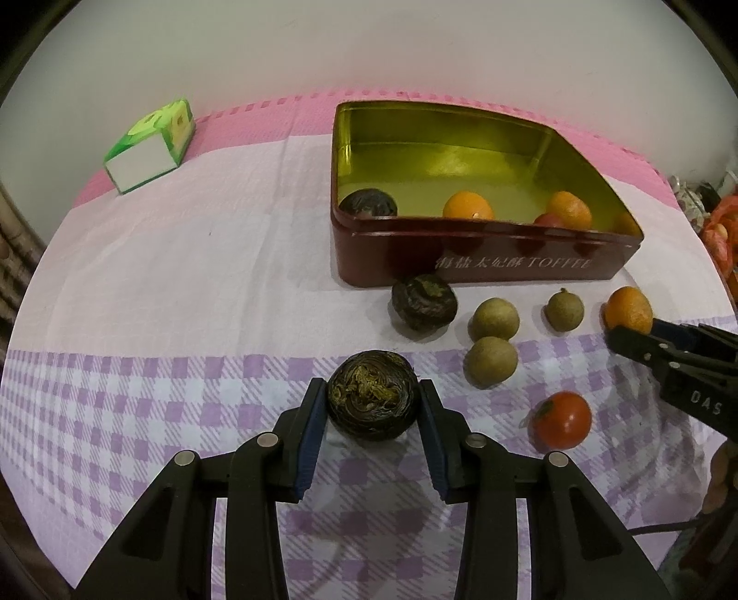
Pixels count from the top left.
On a slide of this picture viewed from its reverse side, which way from the red fruit at (562, 422) is the dark wrinkled fruit at (372, 390), left or right?
Answer:
right
If the image is cropped to the columns between its right edge and the dark wrinkled fruit at (372, 390)'s center, is the red fruit at (562, 422)'s center inside the crop?
Answer:
yes
Stitching this image onto the right end of a panorama, would the green tissue box at (152, 148) sit nearer the stitch line than the far edge?
Answer:
yes
